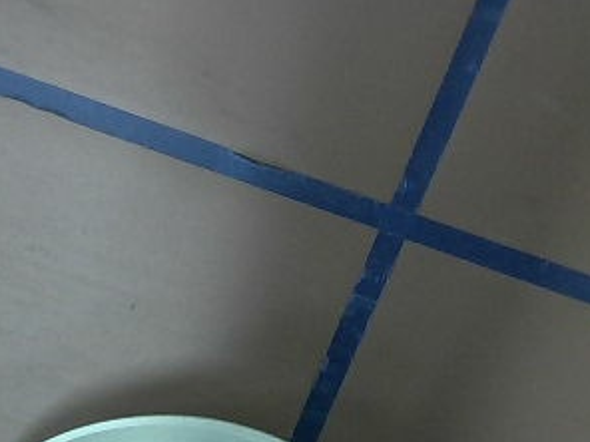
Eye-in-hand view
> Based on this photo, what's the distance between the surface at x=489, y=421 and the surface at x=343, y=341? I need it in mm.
Best guess: 63 mm.
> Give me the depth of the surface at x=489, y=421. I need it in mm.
The camera is 349 mm from the surface at x=489, y=421.
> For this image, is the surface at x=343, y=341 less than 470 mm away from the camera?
yes
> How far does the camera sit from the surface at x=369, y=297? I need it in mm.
I'd say 337 mm.
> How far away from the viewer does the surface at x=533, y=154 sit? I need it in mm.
Roughly 322 mm from the viewpoint.
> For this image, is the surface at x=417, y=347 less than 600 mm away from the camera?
yes
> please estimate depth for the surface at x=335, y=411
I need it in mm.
That's 349 mm.
